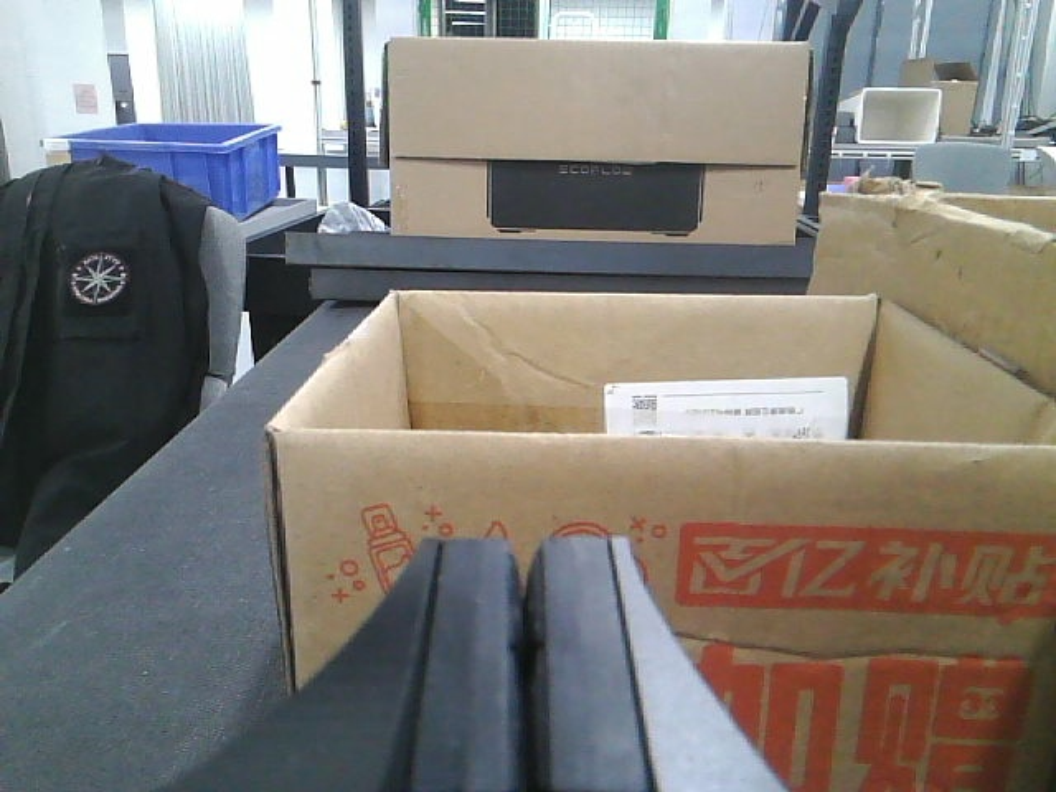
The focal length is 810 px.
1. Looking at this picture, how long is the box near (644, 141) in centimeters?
47.5cm
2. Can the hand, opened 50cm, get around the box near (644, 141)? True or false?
true
